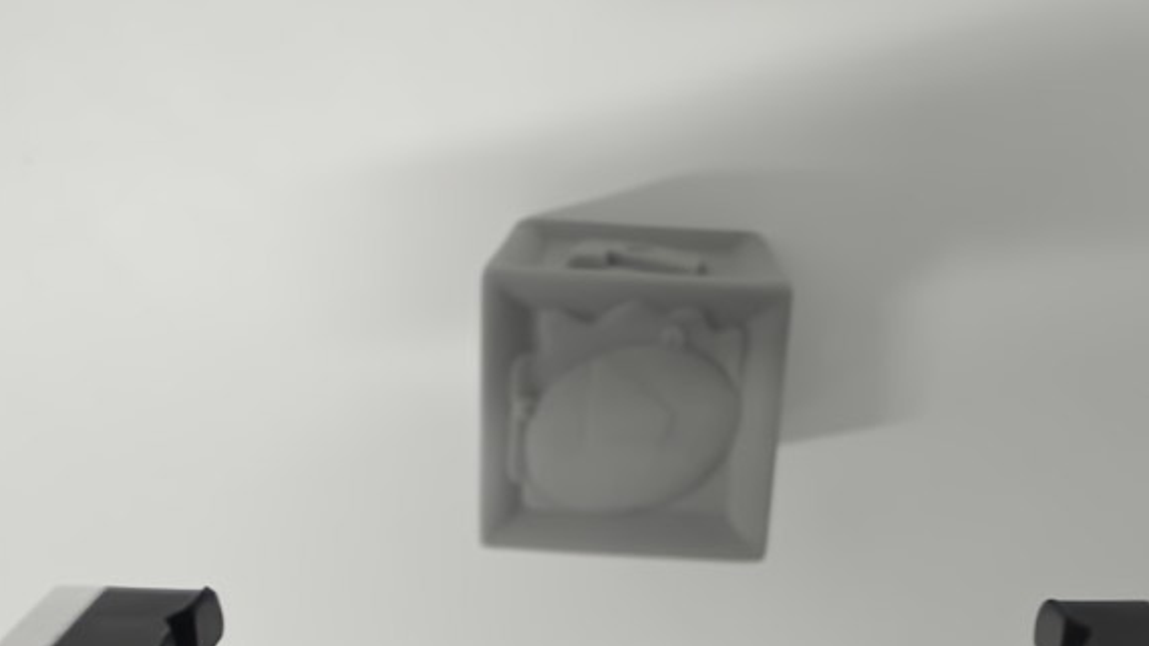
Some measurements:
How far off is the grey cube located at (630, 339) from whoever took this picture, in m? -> About 0.178 m.
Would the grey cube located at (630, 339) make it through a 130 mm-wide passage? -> Yes.
